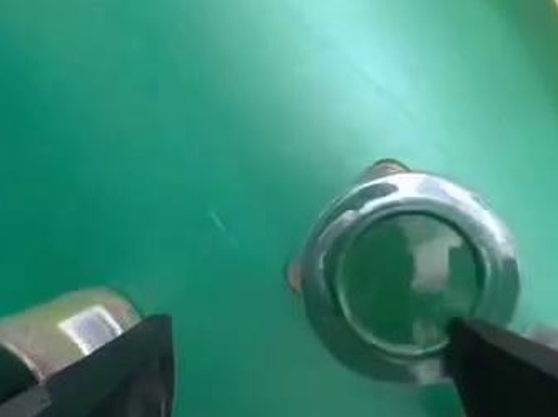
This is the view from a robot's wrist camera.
From the current fingertip position, the green-topped jar at pixel (410, 274) is reached by moving 17 millimetres right, 12 millimetres up and 5 millimetres forward.
